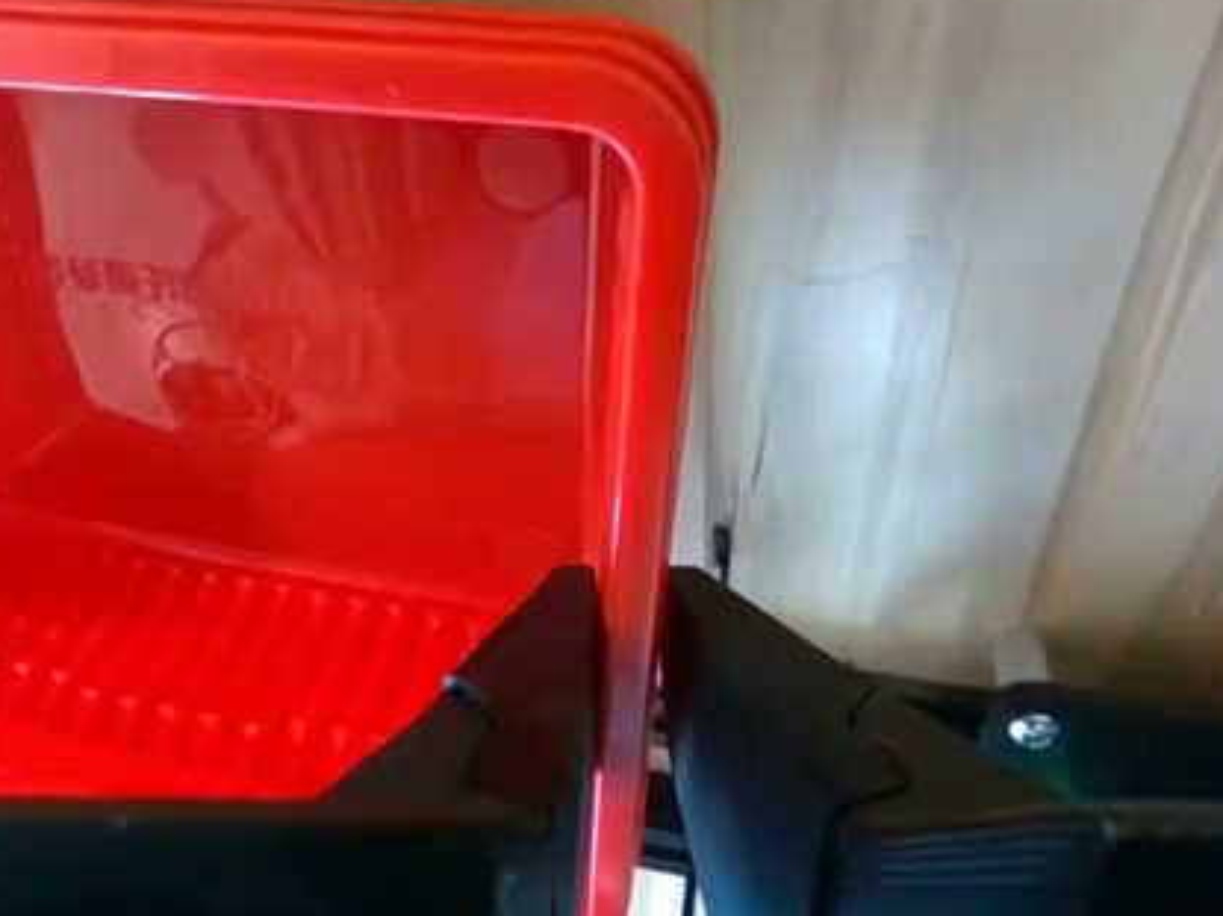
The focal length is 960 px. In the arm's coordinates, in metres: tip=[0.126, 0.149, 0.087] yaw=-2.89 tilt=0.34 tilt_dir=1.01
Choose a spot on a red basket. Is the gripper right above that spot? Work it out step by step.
Red basket: pixel (172, 410)
Spot straight below the gripper: (736, 275)
Offset right in the picture ≈ -0.108 m
Offset up in the picture ≈ -0.024 m
Picture right, in the arm's axes = (cos(yaw), sin(yaw)) = (cos(-2.89), sin(-2.89)) = (-0.969, -0.249)
Picture up, in the arm's axes = (-sin(yaw), cos(yaw)) = (0.249, -0.969)
Move = offset right × picture right + offset up × picture up = -0.108 × (-0.969, -0.249) + (-0.024) × (0.249, -0.969) = (0.099, 0.050) m
Target = tip + move = (0.126, 0.149) + (0.099, 0.050) = (0.225, 0.199) m
Length of the move = √(0.099² + 0.050²) = 0.111 m
Lined up (within 0.02 m)? 0.111 ≥ 0.02, so no
